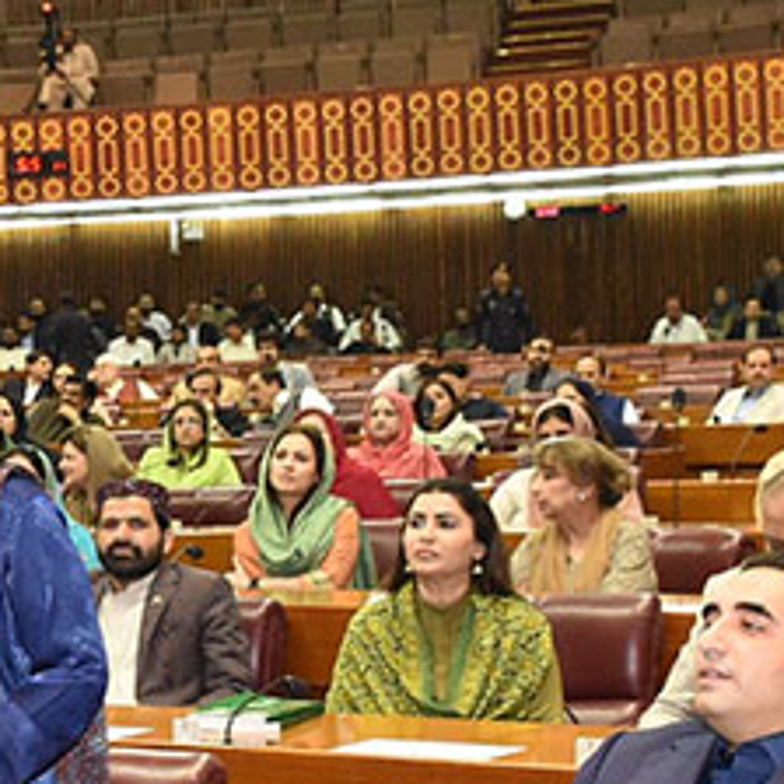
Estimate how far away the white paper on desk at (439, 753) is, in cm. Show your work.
Opposite edges: (338, 746), (517, 755)
Actual size ≈ 27.3 cm
Size in pixels = √((517 − 338)² + (755 − 746)²) = 179 px
Focal length ≈ 2590 px
Depth = focal length × actual size / size in pixels = 2590 × 27.3 / 179 = 395.0 cm
